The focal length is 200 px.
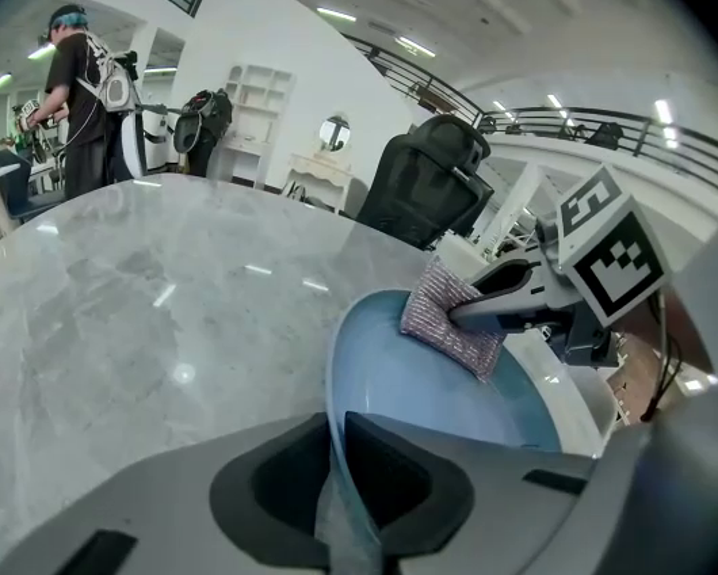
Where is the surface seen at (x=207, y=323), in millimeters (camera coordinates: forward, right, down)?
(123, -109, 24)

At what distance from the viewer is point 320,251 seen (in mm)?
295

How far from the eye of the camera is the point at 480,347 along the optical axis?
0.680ft

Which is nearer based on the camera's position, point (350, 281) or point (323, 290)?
point (323, 290)

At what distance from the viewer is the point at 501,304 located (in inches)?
6.61

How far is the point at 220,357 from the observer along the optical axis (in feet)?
0.36

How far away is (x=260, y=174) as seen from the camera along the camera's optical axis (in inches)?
106.62

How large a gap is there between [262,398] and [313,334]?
6.9 cm

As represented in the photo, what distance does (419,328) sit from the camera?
0.20 meters

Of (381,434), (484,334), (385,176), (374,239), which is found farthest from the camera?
(385,176)

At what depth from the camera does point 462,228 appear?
1.61 metres

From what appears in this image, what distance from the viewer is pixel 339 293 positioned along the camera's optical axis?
0.747 feet

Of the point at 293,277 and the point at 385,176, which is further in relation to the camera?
the point at 385,176

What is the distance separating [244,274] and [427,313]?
19.0 cm

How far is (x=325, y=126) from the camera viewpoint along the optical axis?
8.670 ft

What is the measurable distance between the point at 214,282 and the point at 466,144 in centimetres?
83.5

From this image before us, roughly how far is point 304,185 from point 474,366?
3248 millimetres

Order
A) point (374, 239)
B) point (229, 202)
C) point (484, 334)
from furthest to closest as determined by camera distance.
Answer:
1. point (374, 239)
2. point (229, 202)
3. point (484, 334)

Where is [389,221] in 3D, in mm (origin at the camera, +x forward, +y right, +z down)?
(803, 122, -260)

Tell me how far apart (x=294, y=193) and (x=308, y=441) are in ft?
9.45

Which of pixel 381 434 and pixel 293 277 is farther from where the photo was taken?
pixel 293 277

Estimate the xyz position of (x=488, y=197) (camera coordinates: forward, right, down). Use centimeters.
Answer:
(148.2, 103.4, -73.3)

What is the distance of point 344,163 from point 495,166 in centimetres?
302.7
